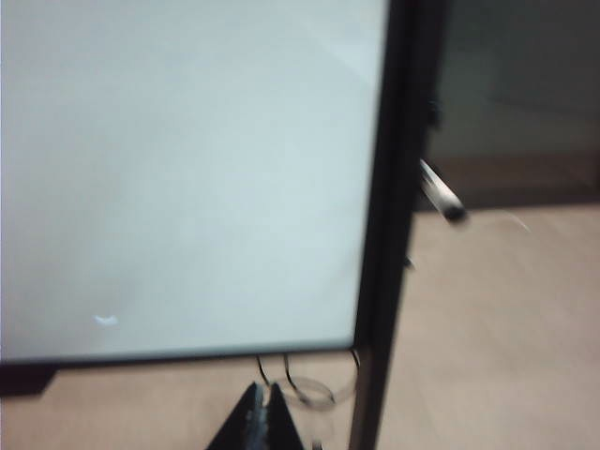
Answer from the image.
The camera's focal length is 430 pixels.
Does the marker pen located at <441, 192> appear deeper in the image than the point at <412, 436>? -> No
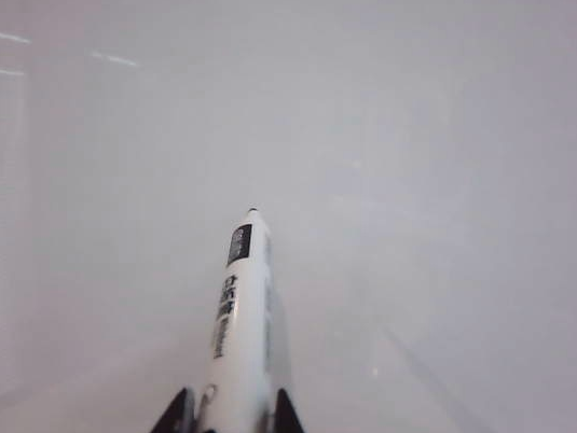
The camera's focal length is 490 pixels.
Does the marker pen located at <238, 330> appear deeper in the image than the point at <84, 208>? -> No
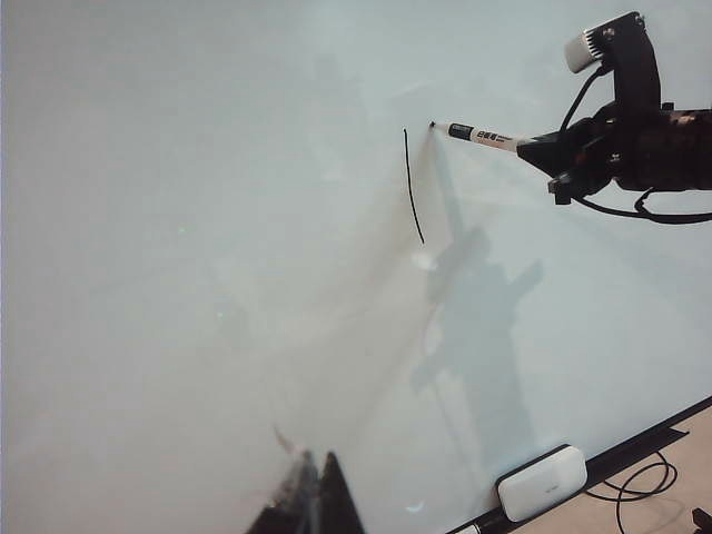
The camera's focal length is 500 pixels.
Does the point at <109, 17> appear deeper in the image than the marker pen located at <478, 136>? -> No
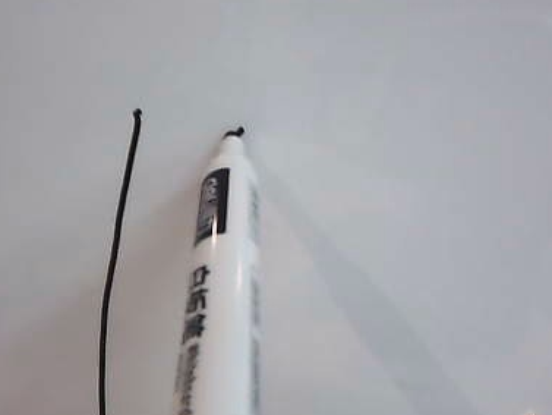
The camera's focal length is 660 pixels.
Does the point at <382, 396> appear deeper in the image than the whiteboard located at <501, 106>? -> Yes
